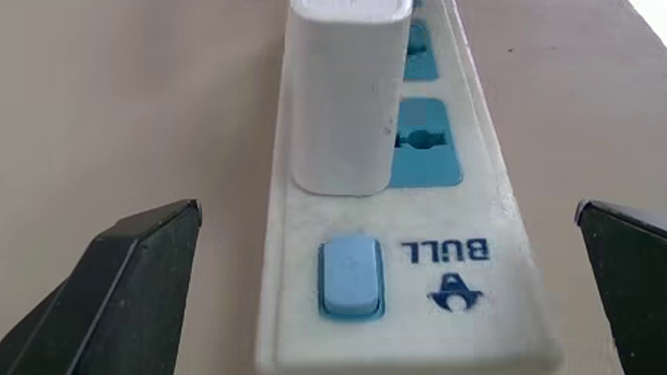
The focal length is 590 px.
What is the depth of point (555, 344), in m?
0.10
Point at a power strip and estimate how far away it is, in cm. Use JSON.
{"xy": [478, 278], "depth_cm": 11.3}
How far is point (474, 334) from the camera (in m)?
0.10
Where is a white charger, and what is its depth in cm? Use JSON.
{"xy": [350, 70], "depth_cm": 10.4}
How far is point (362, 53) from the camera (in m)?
0.10
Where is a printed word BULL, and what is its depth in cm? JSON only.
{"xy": [447, 253], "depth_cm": 11.7}
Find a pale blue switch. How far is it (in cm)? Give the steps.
Location: (350, 275)
Edges: (351, 236), (351, 321)
Apparent size = 321 - 236 = 85 px
Actual size: about 1.7 cm
Depth = focal length * actual size / apparent size = 590 * 1.7 / 85 = 11.8 cm
